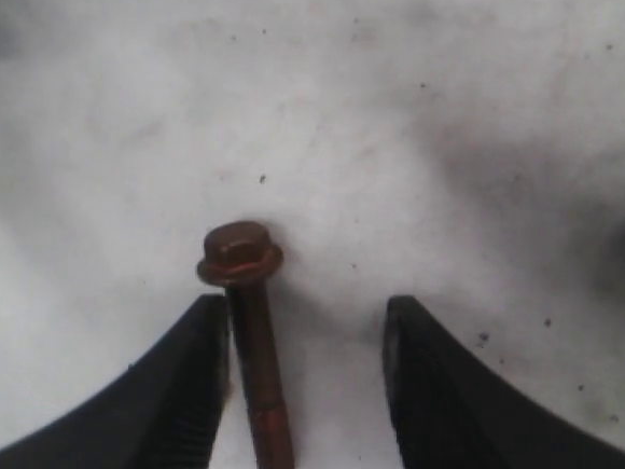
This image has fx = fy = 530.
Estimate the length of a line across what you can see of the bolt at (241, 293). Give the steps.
Actual size ≈ 5.3 cm
Edge pixels: (237, 221), (249, 421)
Size in pixels = sqrt((249 - 237)^2 + (421 - 221)^2) = 200 px
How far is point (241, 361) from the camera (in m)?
0.131
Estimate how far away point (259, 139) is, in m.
0.129
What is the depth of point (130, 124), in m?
0.135
